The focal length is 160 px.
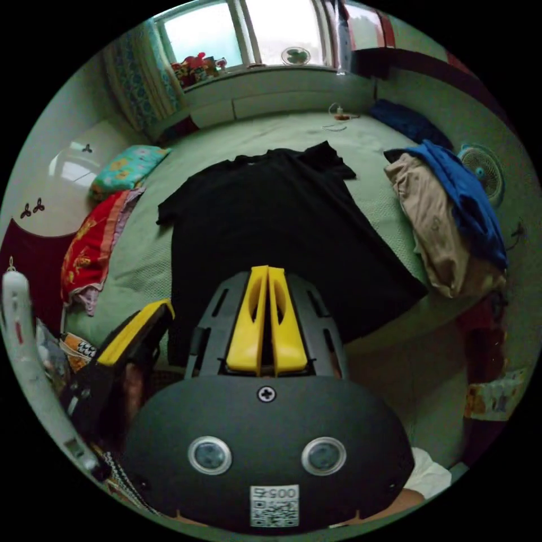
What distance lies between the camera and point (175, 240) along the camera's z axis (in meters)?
0.409

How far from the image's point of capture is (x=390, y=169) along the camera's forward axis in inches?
12.25

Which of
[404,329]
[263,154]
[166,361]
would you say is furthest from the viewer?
[263,154]

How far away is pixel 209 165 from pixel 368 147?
0.766 m

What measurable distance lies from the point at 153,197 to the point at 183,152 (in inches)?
21.01

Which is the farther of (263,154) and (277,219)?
(263,154)

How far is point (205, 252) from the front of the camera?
1.236ft

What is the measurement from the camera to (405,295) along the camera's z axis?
0.261 m

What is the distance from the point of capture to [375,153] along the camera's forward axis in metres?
0.493

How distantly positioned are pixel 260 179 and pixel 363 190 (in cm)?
32.3

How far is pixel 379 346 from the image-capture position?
256 millimetres

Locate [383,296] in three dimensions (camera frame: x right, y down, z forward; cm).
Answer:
(22.4, 4.3, 27.3)

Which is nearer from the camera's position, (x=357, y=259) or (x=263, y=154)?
(x=357, y=259)

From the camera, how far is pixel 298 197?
1.322 ft

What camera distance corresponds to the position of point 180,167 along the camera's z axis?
67.3 cm

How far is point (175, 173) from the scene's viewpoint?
65.5 centimetres

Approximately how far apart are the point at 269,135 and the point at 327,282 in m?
0.906

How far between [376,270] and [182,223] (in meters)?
0.542

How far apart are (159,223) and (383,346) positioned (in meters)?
0.716

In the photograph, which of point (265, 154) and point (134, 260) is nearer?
point (134, 260)

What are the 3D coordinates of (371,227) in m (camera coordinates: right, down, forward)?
(0.236, -0.114, 0.328)

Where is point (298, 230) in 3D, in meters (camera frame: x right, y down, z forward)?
(0.060, -0.106, 0.363)

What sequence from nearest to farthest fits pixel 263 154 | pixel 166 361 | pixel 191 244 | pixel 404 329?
pixel 404 329, pixel 166 361, pixel 191 244, pixel 263 154
